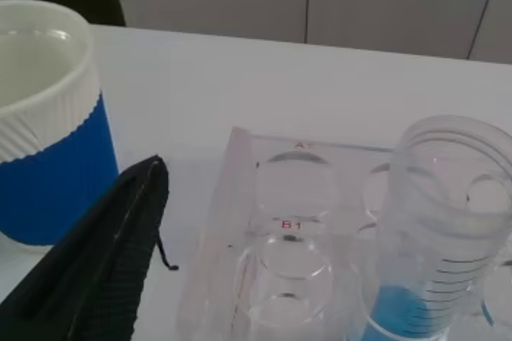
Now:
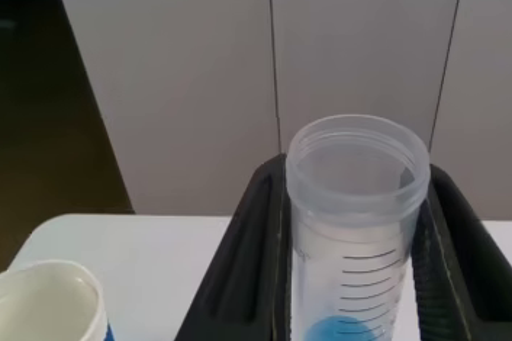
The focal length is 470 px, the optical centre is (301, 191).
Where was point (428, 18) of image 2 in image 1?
out of view
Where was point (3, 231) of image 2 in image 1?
hidden
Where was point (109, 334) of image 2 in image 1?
[100, 104]
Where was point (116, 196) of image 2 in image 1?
hidden
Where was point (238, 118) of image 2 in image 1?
out of view
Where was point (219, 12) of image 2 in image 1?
out of view
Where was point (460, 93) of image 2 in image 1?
out of view
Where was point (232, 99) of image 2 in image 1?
out of view
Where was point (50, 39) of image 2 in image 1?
out of view
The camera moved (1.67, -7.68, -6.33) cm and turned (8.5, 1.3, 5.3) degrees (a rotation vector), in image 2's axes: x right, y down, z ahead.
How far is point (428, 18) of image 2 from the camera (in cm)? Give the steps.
Match in image 1: out of view, so can't triangulate
Depth ~ 101.6 cm
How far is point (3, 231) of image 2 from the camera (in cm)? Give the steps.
Match in image 1: hidden, so can't triangulate
Depth ~ 151.1 cm
